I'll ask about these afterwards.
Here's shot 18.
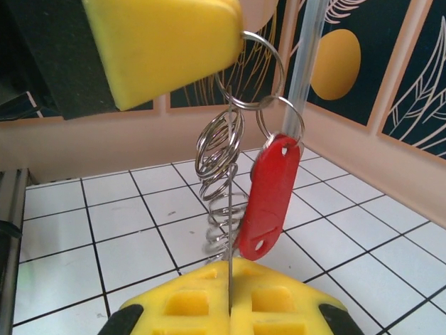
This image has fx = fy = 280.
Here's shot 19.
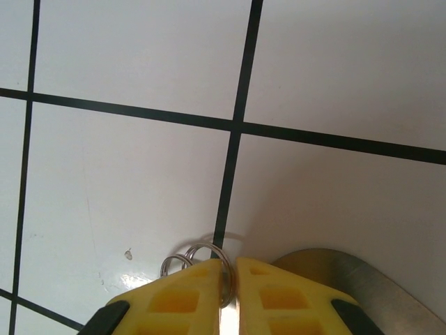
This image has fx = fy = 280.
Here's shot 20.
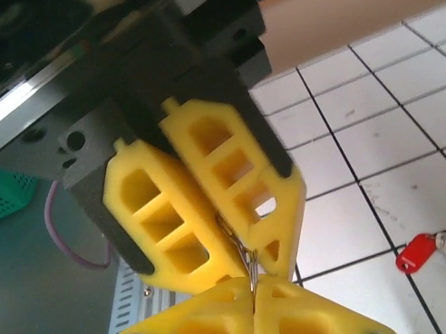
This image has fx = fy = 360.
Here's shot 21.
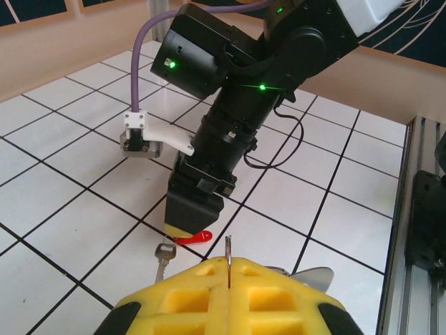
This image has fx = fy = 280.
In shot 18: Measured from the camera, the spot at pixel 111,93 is 81 millimetres away.
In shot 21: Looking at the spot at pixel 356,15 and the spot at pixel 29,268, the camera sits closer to the spot at pixel 356,15.
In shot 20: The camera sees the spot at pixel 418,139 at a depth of 423 millimetres.
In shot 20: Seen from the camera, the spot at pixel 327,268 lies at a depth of 363 millimetres.
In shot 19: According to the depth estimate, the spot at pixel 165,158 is 106 millimetres from the camera.
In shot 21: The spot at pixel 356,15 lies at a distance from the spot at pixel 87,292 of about 359 millimetres.
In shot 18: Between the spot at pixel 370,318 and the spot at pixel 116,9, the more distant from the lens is the spot at pixel 370,318.
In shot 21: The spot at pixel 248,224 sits 383 millimetres from the camera.
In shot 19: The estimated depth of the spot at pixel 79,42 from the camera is 115 millimetres.
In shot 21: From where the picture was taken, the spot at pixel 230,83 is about 251 millimetres away.
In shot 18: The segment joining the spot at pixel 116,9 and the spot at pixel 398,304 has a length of 472 millimetres.
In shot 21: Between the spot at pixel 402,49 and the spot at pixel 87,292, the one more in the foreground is the spot at pixel 87,292.
